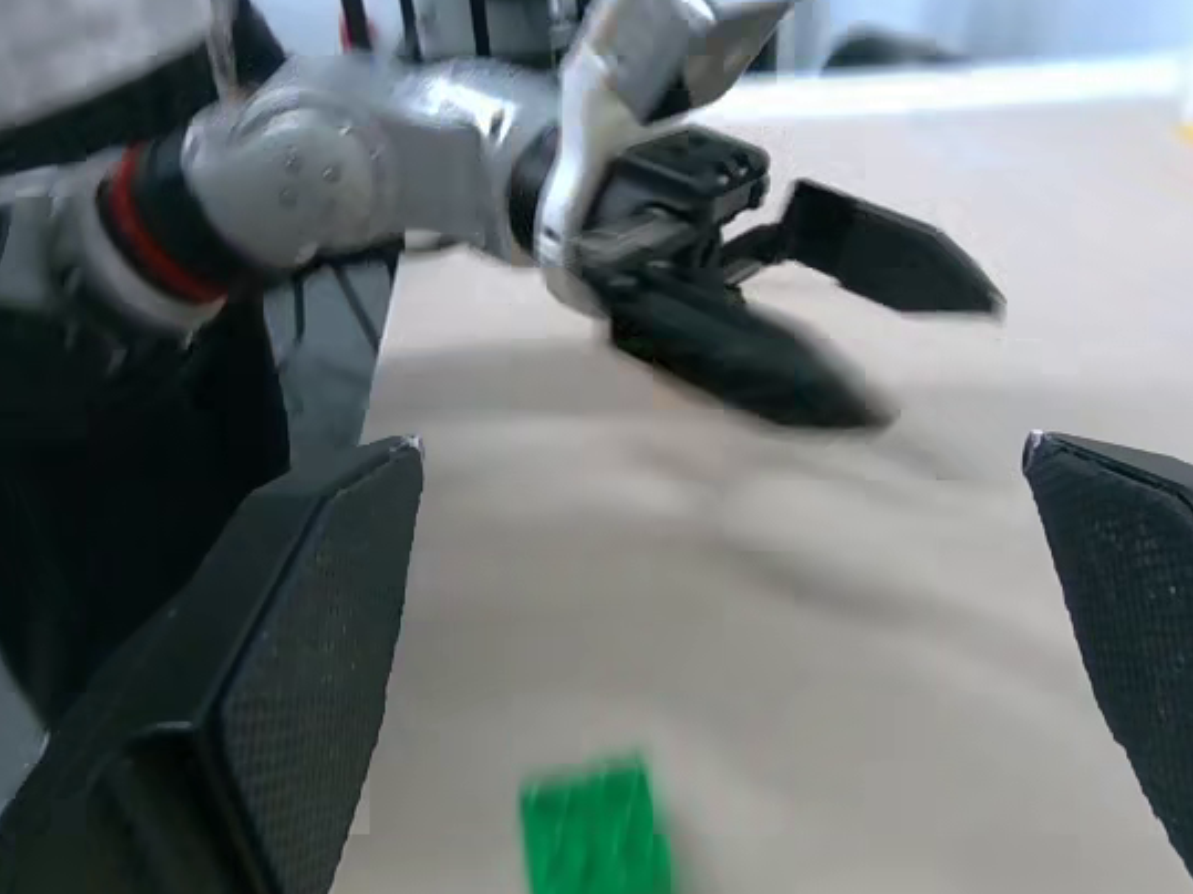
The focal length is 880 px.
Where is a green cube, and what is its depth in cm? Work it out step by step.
Position in the image: (596, 839)
Opposite edges: (522, 842), (663, 828)
Apparent size = √((663 − 522)² + (842 − 828)²) = 142 px
True size ≈ 2.9 cm
Distance = focal length × true size ÷ apparent size = 880 × 2.9 ÷ 142 = 18.0 cm
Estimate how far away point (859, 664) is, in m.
0.25
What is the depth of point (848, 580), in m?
0.27
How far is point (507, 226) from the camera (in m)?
0.28
